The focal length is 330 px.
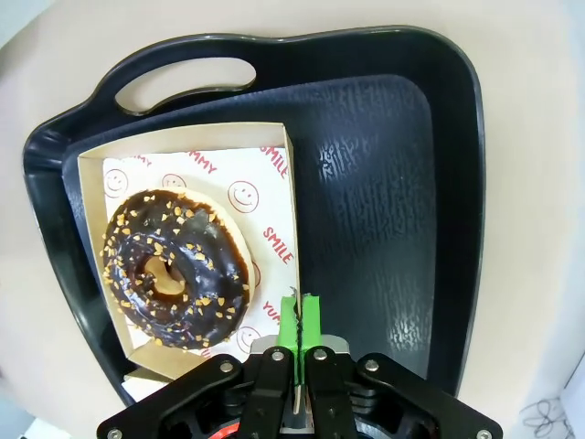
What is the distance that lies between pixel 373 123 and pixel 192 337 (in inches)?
5.67

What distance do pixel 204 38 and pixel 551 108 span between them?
18.0 cm

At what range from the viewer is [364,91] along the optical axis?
0.151m

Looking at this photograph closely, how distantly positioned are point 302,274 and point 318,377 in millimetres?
105

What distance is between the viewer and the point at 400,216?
0.558ft

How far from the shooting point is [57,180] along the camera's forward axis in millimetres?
201

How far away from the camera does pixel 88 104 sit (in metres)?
0.155

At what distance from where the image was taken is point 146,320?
165 mm

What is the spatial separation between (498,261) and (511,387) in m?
0.125

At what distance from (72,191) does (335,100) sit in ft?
0.646

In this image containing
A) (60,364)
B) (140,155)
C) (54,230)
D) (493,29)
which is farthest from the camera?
(60,364)

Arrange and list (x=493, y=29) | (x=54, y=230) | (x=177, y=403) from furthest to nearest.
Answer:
1. (x=54, y=230)
2. (x=493, y=29)
3. (x=177, y=403)

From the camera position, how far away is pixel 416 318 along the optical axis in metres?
0.190

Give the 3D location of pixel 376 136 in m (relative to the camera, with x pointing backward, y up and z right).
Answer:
(-0.158, 0.045, 0.039)

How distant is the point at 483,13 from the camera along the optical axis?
124 mm

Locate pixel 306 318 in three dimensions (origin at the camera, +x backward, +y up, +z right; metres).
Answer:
(-0.125, -0.035, 0.004)

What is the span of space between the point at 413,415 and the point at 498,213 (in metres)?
0.129

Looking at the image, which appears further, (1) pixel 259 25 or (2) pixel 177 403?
(1) pixel 259 25

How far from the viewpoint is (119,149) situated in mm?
162

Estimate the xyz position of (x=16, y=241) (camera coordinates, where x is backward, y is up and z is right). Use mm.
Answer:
(-248, -15, -281)

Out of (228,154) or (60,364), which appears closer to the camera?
(228,154)

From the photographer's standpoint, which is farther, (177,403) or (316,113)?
(316,113)

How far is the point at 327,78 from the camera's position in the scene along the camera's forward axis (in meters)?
0.152
